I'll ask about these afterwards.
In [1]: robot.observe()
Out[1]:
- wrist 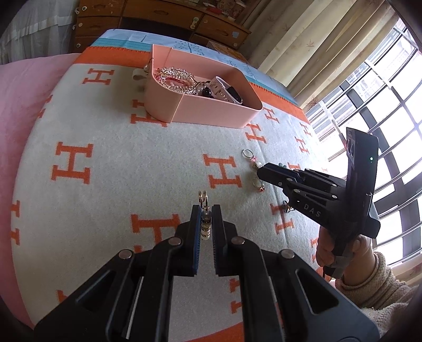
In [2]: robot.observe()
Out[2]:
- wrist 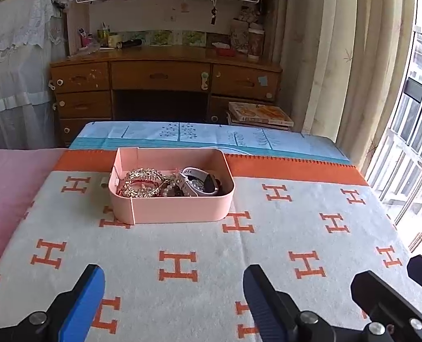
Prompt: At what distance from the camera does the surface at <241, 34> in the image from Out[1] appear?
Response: 32 inches

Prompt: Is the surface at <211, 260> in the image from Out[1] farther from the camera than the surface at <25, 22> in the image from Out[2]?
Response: no

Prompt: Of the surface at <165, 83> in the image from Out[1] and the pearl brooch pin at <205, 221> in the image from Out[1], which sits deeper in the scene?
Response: the surface at <165, 83> in the image from Out[1]

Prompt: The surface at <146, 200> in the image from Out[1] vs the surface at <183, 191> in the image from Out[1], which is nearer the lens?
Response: the surface at <146, 200> in the image from Out[1]

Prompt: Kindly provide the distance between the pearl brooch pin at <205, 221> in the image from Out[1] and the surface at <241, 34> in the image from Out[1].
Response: 47 inches

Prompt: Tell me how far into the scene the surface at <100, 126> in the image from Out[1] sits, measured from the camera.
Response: 6 inches

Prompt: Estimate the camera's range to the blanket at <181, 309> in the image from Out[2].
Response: 10 inches

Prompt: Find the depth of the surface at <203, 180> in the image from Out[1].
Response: 7 inches

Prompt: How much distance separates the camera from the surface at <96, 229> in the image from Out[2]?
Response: 12 inches

